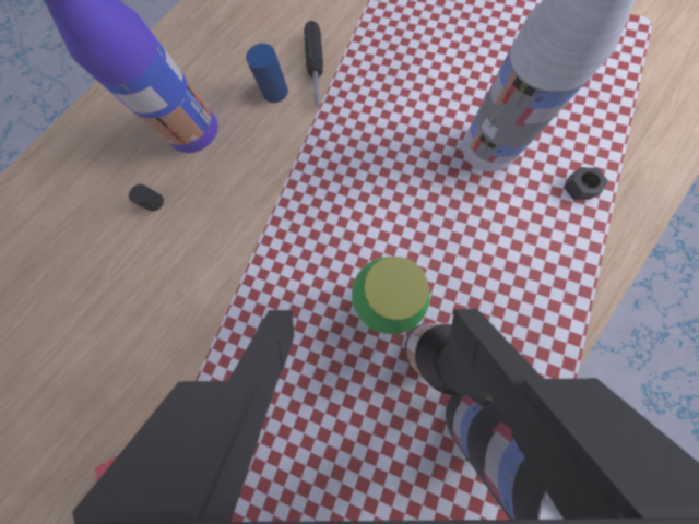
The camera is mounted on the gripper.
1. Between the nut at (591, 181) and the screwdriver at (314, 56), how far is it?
12.0 inches
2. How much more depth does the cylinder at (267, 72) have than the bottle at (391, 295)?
5.5 inches
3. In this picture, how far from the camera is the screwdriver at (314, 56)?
11.4 inches
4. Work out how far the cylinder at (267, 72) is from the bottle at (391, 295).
10.4 inches
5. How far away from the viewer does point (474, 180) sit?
10.5 inches
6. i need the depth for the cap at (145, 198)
10.4 inches
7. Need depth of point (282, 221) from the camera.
10.7 inches
